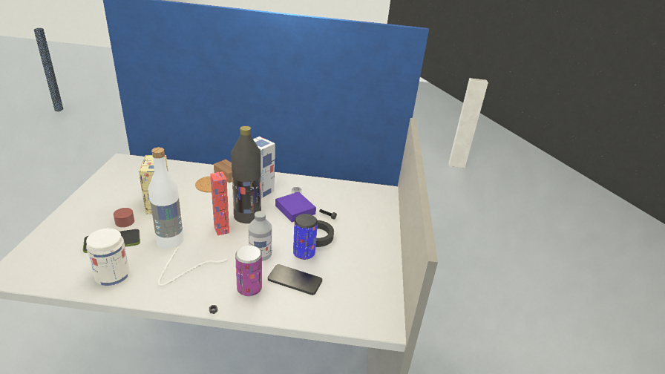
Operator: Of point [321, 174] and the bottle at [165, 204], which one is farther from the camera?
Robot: point [321, 174]
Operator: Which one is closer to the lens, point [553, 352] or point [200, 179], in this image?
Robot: point [200, 179]
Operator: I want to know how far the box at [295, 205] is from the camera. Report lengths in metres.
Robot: 1.50
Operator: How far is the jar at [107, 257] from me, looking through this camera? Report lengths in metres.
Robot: 1.13
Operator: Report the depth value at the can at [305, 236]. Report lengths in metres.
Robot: 1.27
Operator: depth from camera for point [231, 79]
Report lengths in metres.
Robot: 1.67
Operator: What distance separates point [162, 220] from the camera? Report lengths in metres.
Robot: 1.26
